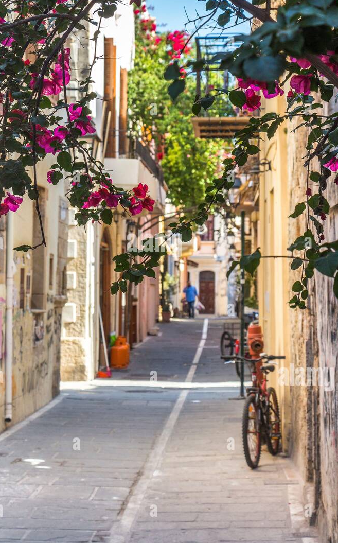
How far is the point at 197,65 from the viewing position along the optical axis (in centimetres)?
222

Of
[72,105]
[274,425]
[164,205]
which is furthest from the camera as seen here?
[164,205]

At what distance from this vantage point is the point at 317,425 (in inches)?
284

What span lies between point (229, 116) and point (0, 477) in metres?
8.78

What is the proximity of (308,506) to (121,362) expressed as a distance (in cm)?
1339

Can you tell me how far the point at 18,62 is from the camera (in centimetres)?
371

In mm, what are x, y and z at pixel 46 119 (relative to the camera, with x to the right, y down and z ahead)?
(-494, -609, 3529)

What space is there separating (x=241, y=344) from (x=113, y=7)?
7844 mm

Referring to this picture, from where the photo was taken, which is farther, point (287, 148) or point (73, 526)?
point (287, 148)

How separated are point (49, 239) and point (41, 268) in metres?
0.65

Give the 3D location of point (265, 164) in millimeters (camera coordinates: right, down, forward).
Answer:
(1372, -1511, 12526)

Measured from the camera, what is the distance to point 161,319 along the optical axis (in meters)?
39.8

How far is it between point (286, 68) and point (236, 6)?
63 centimetres

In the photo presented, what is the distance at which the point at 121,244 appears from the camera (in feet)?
77.6

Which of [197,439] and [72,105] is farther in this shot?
[197,439]

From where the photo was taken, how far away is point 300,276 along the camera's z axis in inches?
308

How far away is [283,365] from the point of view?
1029cm

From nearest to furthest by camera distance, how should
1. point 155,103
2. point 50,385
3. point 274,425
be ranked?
point 274,425 < point 50,385 < point 155,103

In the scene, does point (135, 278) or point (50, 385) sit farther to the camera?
point (50, 385)

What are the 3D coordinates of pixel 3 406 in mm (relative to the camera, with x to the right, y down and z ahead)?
(-2136, 1738, 11341)

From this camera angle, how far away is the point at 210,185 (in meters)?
3.57

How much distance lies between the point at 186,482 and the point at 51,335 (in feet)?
21.4

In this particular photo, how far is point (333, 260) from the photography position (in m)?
2.03
